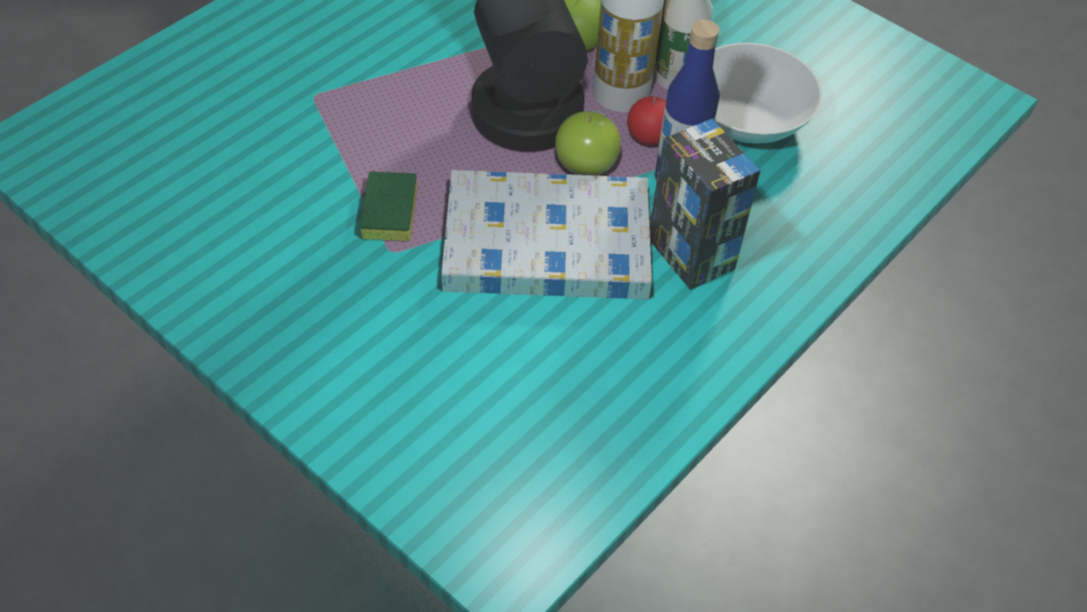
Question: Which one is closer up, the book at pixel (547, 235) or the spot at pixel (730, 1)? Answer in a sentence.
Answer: Between the spot at pixel (730, 1) and the book at pixel (547, 235), the nearer to the camera turns out to be the book at pixel (547, 235).

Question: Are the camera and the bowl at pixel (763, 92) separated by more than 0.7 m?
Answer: yes

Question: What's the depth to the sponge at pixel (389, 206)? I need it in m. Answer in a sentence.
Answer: The sponge at pixel (389, 206) has a depth from the camera of 1.40 m.

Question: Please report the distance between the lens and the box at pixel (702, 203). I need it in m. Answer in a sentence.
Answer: From where the picture was taken, the box at pixel (702, 203) is about 1.26 m away.

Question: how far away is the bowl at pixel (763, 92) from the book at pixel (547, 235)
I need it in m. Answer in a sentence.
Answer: Taking depth into account, the book at pixel (547, 235) and the bowl at pixel (763, 92) are 0.40 m apart.

